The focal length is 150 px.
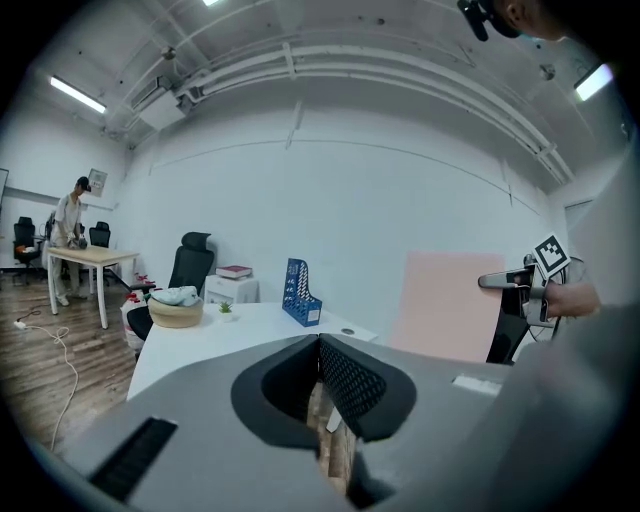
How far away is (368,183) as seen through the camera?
113.4 centimetres

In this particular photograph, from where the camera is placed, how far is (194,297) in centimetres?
46.8

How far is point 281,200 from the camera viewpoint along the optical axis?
121.6 cm

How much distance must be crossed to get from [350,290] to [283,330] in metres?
0.642

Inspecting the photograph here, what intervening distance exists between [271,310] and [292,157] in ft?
4.193

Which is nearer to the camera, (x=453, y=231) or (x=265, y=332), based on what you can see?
(x=265, y=332)

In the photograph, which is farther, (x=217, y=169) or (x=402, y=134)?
(x=217, y=169)

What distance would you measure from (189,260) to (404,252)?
1836 millimetres

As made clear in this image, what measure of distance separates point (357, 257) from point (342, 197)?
1.622 ft

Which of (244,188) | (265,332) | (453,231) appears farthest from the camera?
(244,188)

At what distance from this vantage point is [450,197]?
1.042 metres

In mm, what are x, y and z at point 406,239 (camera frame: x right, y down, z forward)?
(682, -143, 1091)

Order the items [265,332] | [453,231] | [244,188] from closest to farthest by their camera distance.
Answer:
[265,332] → [453,231] → [244,188]

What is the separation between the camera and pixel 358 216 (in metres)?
1.139

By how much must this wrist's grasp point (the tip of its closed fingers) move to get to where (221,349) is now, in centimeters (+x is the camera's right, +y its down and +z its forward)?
(-33.0, 24.9, 29.1)

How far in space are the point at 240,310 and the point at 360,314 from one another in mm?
852

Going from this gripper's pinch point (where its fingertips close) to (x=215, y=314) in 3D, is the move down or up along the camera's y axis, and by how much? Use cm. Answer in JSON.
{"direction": "down", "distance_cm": 21.9}

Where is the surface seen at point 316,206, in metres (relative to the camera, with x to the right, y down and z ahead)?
(-0.026, -0.413, 1.180)

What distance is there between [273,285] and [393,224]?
1084 mm

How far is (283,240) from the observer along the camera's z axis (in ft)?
3.956

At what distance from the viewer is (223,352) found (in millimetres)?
390

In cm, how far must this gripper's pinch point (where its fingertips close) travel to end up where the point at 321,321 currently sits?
75.1

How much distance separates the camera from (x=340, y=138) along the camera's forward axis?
1.160 metres

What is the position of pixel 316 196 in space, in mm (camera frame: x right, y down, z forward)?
(-27, -500, 1182)

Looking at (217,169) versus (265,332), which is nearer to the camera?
(265,332)

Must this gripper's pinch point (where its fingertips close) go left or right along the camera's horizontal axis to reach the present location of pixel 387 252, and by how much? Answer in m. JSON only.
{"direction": "right", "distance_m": 0.514}

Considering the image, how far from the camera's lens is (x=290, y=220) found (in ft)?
3.944
